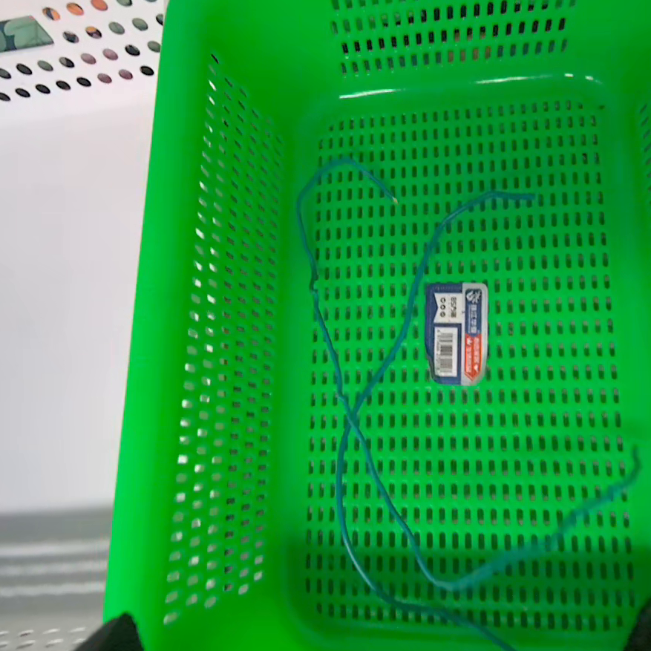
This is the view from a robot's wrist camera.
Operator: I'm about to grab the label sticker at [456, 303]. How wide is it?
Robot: 3.4 cm.
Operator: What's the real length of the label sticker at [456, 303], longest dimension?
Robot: 5.4 cm.
